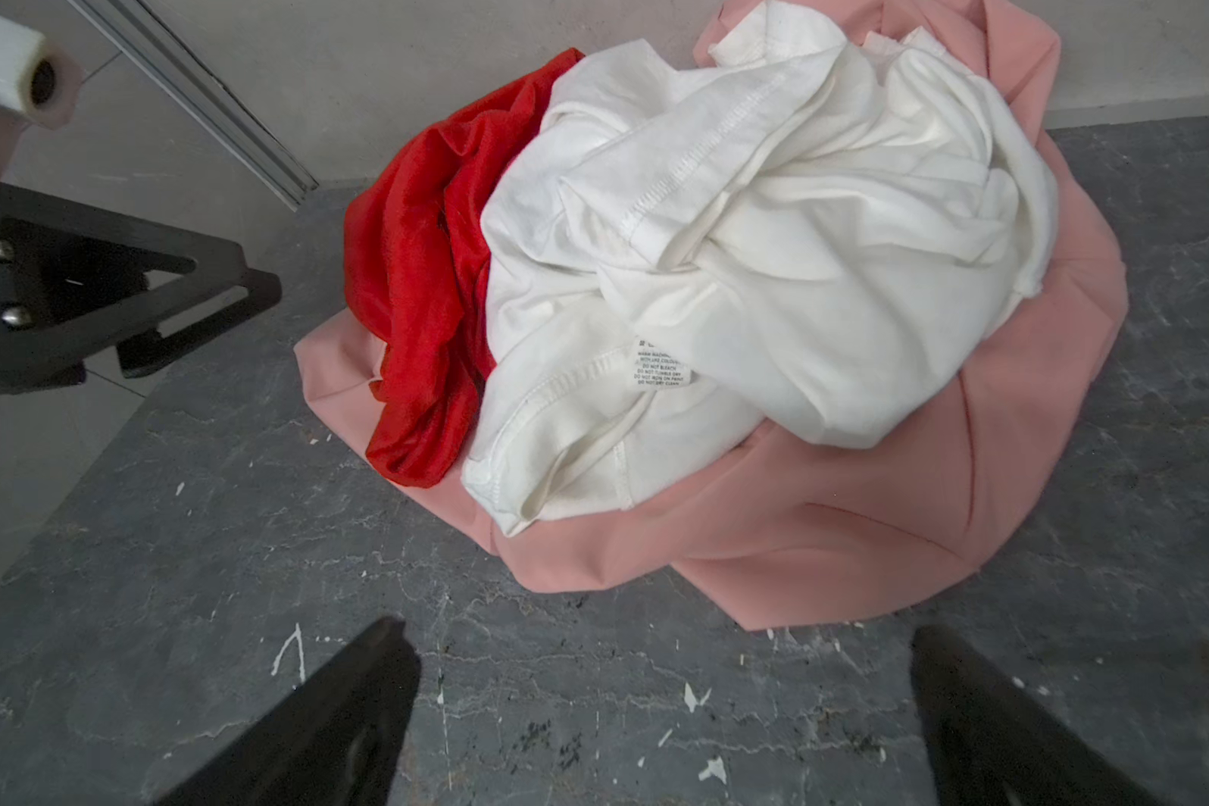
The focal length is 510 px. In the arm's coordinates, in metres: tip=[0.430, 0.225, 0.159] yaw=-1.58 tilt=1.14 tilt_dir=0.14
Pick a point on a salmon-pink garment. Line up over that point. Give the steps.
Salmon-pink garment: pixel (806, 532)
Spot straight below the gripper: (768, 705)
Offset right in the image ≈ 0.028 m
Offset up in the image ≈ 0.050 m
Image right, in the arm's axes = (cos(yaw), sin(yaw)) = (cos(-1.58), sin(-1.58)) = (-0.009, -1.000)
Image up, in the arm's axes = (-sin(yaw), cos(yaw)) = (1.000, -0.009)
Move = offset right * image right + offset up * image up = 0.028 * (-0.009, -1.000) + 0.050 * (1.000, -0.009) = (0.050, -0.028) m
Goal = tip + move = (0.430, 0.225) + (0.050, -0.028) = (0.480, 0.197) m
Length of the move = sqrt(0.050^2 + (-0.028)^2) = 0.057 m
Lined up before moving (within 0.02 m)? 0.057 >= 0.02, so no
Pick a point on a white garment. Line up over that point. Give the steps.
White garment: pixel (791, 213)
Spot straight below the gripper: (768, 705)
Offset right in the image ≈ 0.044 m
Offset up in the image ≈ 0.139 m
Image right, in the arm's axes = (cos(yaw), sin(yaw)) = (cos(-1.58), sin(-1.58)) = (-0.009, -1.000)
Image up, in the arm's axes = (-sin(yaw), cos(yaw)) = (1.000, -0.009)
Move = offset right * image right + offset up * image up = 0.044 * (-0.009, -1.000) + 0.139 * (1.000, -0.009) = (0.139, -0.045) m
Goal = tip + move = (0.430, 0.225) + (0.139, -0.045) = (0.569, 0.180) m
Length of the move = sqrt(0.139^2 + (-0.045)^2) = 0.146 m
Lined up before moving (within 0.02 m)? 0.146 >= 0.02, so no
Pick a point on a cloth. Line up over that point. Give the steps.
Cloth: pixel (417, 254)
Spot straight below the gripper: (768, 705)
Offset right in the image ≈ -0.136 m
Offset up in the image ≈ 0.177 m
Image right, in the arm's axes = (cos(yaw), sin(yaw)) = (cos(-1.58), sin(-1.58)) = (-0.009, -1.000)
Image up, in the arm's axes = (-sin(yaw), cos(yaw)) = (1.000, -0.009)
Move = offset right * image right + offset up * image up = -0.136 * (-0.009, -1.000) + 0.177 * (1.000, -0.009) = (0.178, 0.134) m
Goal = tip + move = (0.430, 0.225) + (0.178, 0.134) = (0.608, 0.359) m
Length of the move = sqrt(0.178^2 + 0.134^2) = 0.223 m
Lined up before moving (within 0.02 m)? 0.223 >= 0.02, so no
